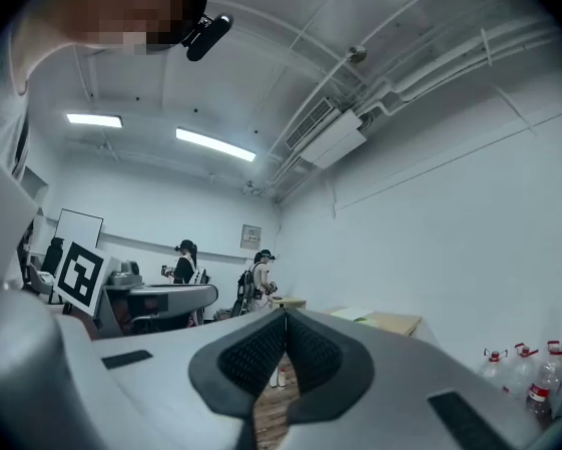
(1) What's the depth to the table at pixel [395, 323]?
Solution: about 92cm
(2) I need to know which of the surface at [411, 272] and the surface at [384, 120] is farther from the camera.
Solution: the surface at [384, 120]
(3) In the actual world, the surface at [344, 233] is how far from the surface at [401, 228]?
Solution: about 83cm
